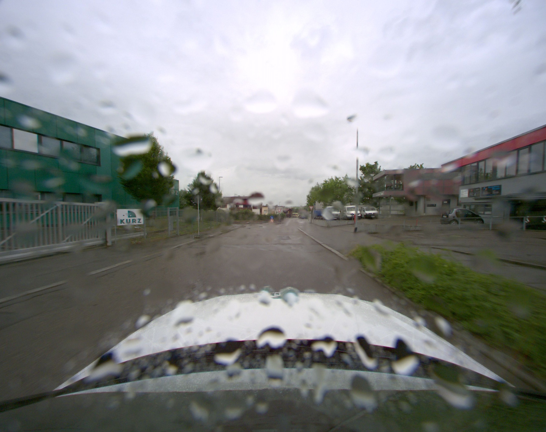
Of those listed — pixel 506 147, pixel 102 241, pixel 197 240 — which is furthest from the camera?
pixel 506 147

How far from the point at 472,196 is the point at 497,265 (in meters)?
19.5

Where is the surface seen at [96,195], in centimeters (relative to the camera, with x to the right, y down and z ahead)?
(-1584, -165, 1792)

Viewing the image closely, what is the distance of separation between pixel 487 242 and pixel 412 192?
23.8 meters

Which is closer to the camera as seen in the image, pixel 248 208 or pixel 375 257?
pixel 375 257

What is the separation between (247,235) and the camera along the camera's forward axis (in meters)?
16.8

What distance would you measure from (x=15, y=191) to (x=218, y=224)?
16355 mm

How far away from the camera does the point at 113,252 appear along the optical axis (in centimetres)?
875

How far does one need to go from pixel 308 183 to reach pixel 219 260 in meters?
34.0

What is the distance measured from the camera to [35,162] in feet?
46.6

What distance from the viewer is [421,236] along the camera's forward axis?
11.1m

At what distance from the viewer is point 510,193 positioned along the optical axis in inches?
597

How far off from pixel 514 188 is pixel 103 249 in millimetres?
26304

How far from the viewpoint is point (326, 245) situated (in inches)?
405

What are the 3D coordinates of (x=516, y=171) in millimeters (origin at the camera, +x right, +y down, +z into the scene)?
(17406, -3117, 14817)

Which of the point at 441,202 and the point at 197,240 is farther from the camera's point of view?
the point at 441,202

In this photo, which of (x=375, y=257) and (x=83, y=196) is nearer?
(x=375, y=257)

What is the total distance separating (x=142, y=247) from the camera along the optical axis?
10.3 meters

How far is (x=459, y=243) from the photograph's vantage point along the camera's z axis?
27.5 feet

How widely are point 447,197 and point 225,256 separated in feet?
110

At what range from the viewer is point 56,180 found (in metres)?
15.3

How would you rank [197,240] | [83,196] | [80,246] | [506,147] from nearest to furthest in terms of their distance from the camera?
[80,246] < [197,240] < [506,147] < [83,196]

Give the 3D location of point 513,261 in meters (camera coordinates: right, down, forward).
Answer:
(6.26, 1.21, 5.42)
